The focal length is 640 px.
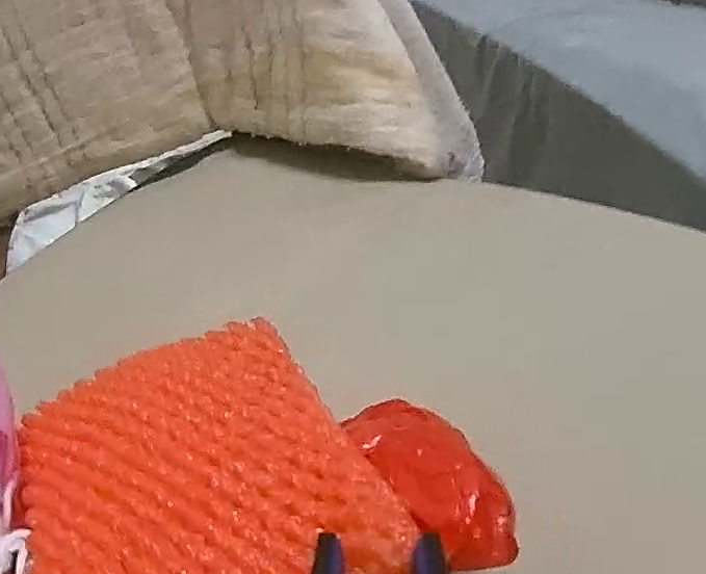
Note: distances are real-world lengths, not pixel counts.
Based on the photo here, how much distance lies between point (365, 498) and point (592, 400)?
0.427 feet

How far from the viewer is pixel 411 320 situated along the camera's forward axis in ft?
0.947

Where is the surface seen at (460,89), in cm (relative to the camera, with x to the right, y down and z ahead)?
(18.8, -36.2, 111.2)

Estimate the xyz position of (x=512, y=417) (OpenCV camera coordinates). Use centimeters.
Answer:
(6.0, 4.8, 23.2)

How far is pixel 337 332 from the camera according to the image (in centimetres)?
29.1

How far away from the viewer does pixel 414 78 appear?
38.4 cm

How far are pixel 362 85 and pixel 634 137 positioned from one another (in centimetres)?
36.9

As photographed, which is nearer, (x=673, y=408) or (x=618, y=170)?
(x=673, y=408)

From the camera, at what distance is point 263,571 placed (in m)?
0.123

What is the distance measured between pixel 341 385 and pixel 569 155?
623 mm

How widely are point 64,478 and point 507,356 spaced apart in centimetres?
17.8

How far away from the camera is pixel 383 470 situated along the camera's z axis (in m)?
0.151

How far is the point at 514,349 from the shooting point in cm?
26.1

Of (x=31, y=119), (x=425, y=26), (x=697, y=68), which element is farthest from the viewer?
(x=425, y=26)

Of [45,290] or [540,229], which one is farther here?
[45,290]

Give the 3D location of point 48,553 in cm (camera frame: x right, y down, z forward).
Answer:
(-7.6, 6.2, 13.3)

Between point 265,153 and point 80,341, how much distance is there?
209 mm

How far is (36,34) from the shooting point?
0.384 meters

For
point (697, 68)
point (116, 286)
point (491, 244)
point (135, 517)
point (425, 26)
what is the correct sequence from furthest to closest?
point (425, 26) > point (697, 68) > point (116, 286) > point (491, 244) > point (135, 517)

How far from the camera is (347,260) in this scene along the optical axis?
0.337 metres

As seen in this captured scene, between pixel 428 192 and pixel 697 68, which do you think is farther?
pixel 697 68

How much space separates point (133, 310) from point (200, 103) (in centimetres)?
18.9

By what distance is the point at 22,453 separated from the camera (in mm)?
165
